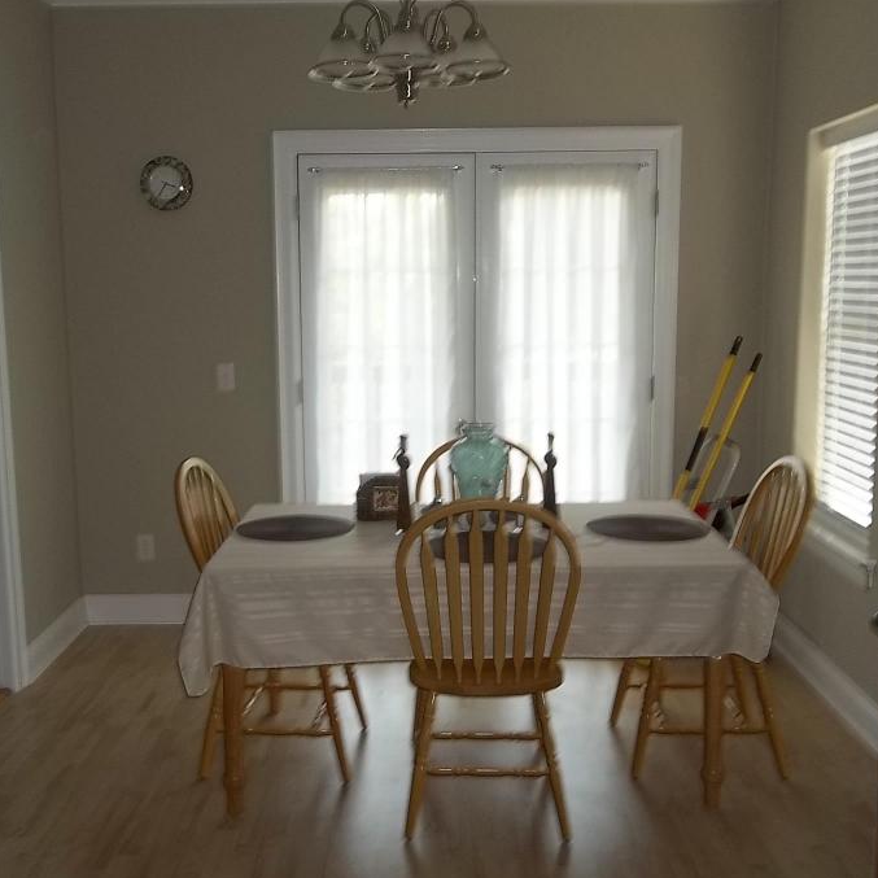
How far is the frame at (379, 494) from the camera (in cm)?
335.7
